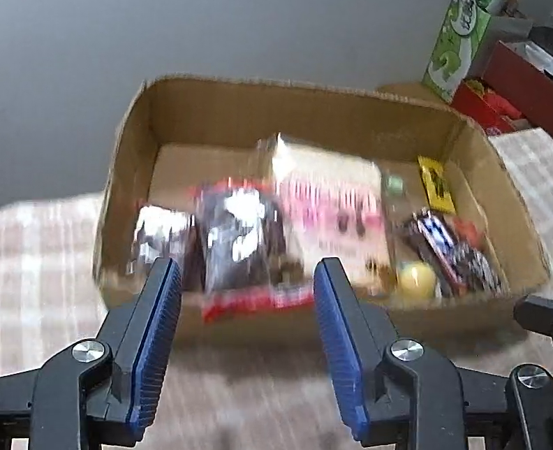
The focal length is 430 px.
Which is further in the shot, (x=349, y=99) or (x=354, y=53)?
(x=354, y=53)

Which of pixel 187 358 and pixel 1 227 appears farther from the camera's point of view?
pixel 1 227

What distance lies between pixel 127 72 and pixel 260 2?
247mm

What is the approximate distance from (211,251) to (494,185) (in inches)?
8.63

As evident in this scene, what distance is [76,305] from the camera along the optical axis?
0.758 ft

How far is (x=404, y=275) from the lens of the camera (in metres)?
0.261

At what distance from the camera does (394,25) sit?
78.8 centimetres

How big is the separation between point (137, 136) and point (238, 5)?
461 mm

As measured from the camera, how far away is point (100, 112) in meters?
0.670

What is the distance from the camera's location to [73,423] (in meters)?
0.062

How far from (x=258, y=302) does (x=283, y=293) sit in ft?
0.038

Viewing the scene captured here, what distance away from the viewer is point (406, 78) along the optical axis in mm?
929

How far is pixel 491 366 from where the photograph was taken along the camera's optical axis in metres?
0.252

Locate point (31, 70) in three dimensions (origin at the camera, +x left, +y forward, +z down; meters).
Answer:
(0.378, 0.554, -0.227)

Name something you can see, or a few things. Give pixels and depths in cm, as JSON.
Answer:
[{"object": "yellow packet", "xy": [436, 178], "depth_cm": 33.4}, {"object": "cardboard box", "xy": [521, 226], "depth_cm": 25.7}, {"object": "green carton", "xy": [469, 30], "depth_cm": 78.7}, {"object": "red box", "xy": [542, 100], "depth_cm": 73.5}]

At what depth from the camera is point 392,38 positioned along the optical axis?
0.816 metres

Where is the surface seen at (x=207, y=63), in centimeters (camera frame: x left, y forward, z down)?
(11.7, 68.4, -27.1)

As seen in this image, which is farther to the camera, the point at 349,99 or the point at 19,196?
the point at 19,196
